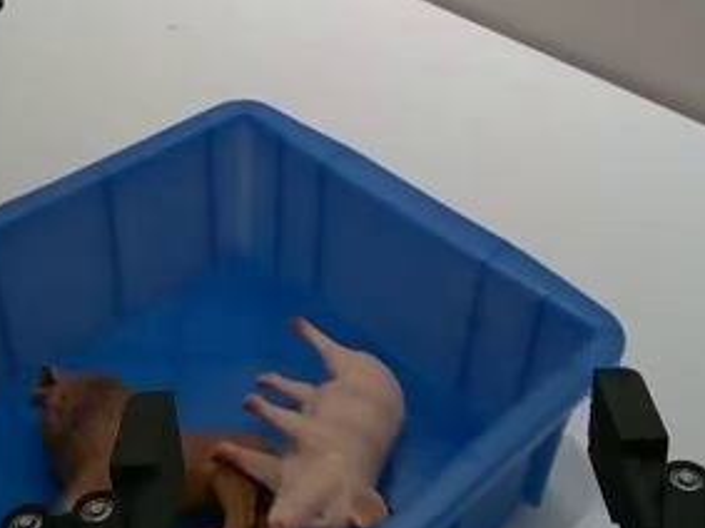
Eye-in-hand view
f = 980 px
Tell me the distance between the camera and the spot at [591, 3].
Approximately 0.548 metres
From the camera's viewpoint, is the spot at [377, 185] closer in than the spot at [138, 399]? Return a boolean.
False
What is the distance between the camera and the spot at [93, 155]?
Approximately 0.471 metres
